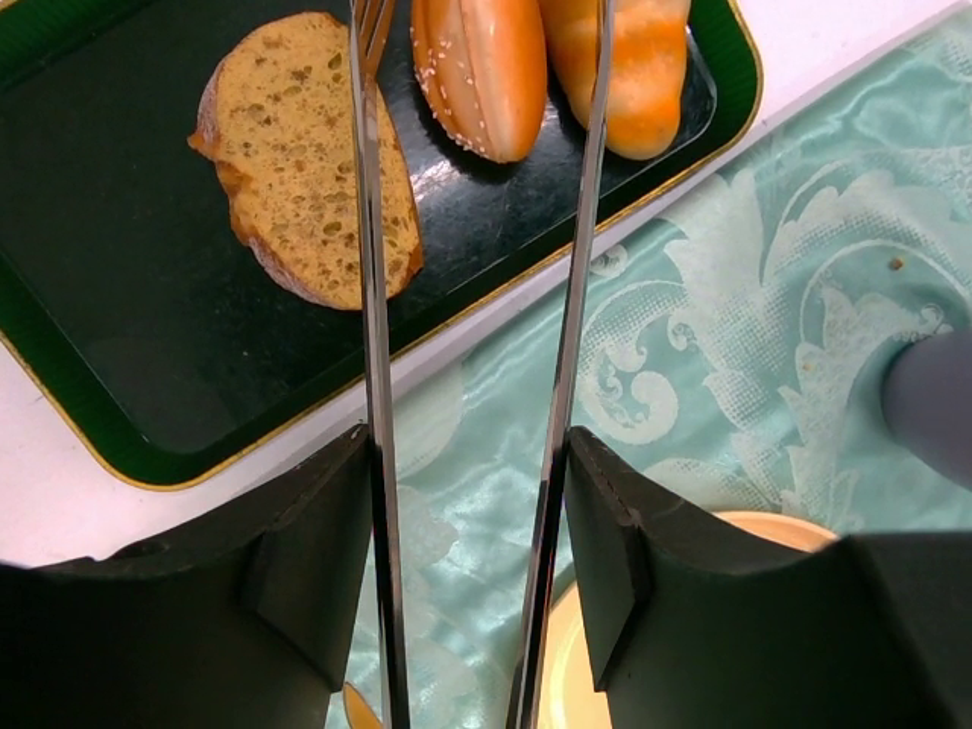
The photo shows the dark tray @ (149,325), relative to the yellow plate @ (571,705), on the left.
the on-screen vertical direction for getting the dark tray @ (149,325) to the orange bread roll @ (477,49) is up
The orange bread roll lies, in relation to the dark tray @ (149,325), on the right side of it in the image.
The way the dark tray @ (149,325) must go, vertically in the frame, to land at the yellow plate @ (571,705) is down.
